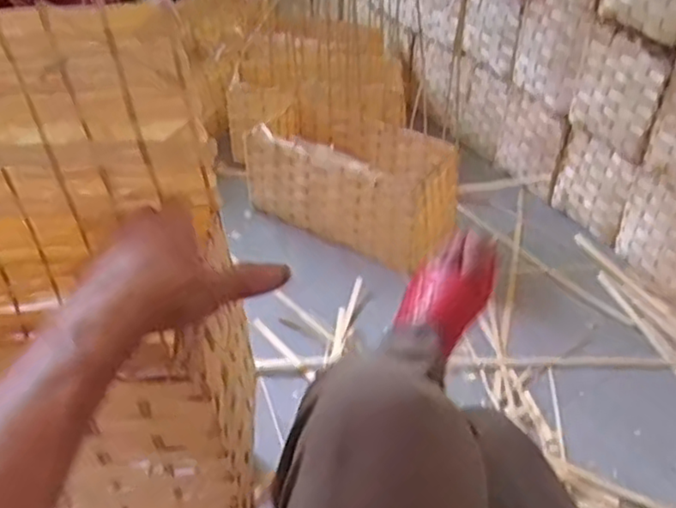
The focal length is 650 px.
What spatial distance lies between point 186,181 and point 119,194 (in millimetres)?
59

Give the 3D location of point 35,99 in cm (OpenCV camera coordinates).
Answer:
(-21.8, -11.2, 47.0)

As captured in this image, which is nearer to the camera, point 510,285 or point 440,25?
point 510,285

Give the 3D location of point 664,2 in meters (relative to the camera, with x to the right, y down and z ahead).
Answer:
(0.568, -0.438, 1.136)

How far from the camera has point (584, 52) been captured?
1.305 metres

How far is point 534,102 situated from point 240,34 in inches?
31.88

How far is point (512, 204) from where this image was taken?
1.441 metres

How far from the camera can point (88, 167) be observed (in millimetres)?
515

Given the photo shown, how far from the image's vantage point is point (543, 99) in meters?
1.436

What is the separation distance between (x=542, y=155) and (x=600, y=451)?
69.5cm

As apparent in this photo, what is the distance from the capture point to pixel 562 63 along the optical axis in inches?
53.77

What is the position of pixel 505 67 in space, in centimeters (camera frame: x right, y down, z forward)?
(39.0, -43.4, 151.8)

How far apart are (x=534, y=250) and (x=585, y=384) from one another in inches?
13.81

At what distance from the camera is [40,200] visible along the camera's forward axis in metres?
0.536

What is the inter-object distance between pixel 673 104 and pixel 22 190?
1.090 meters

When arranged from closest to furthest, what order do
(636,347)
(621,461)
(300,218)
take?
(621,461) < (636,347) < (300,218)

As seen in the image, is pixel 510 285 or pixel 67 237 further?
pixel 510 285

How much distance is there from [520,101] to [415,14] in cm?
42.3

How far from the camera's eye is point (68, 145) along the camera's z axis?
0.499m

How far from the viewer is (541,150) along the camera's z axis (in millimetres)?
1457

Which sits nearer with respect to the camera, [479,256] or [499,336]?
[479,256]

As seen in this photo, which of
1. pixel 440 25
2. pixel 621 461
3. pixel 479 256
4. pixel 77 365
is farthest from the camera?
pixel 440 25

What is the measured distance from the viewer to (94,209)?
546 millimetres
